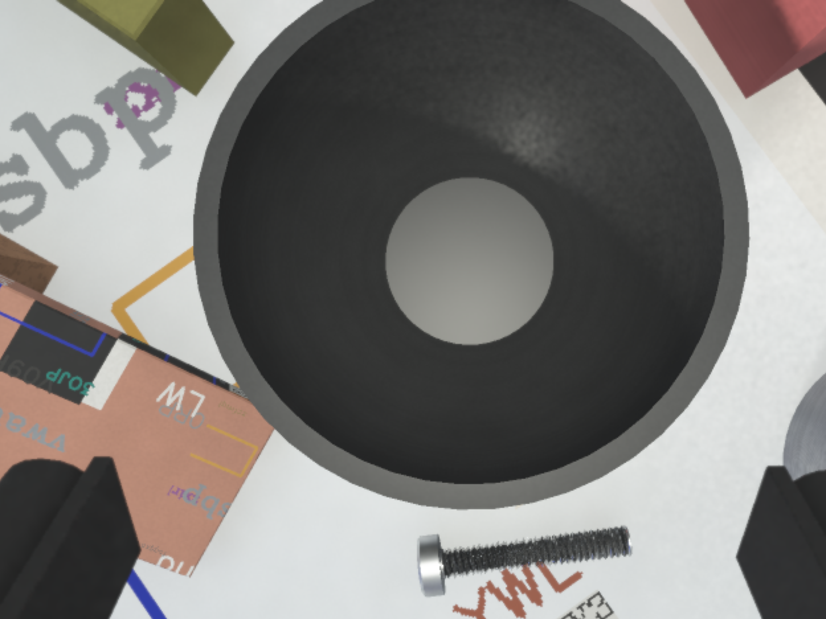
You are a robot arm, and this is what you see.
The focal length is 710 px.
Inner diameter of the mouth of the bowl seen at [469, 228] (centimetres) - 10 cm
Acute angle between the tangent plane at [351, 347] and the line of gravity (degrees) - 39°
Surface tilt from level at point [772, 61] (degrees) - 90°
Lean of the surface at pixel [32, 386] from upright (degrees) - 69°
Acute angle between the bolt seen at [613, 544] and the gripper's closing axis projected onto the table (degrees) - 8°
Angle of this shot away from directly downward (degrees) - 6°
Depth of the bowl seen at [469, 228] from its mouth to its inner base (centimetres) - 5 cm
